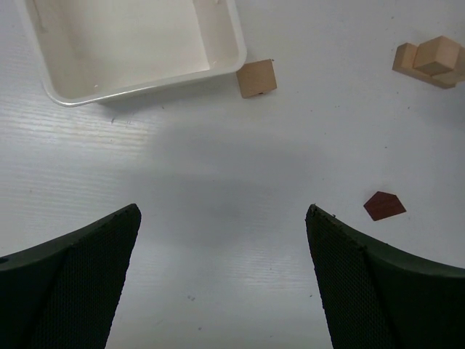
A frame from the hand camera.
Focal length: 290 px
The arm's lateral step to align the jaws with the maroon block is 19.7 centimetres to the right.
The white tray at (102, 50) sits 21.9 centimetres from the gripper's fingertips.
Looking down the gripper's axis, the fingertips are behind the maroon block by 11.9 centimetres.
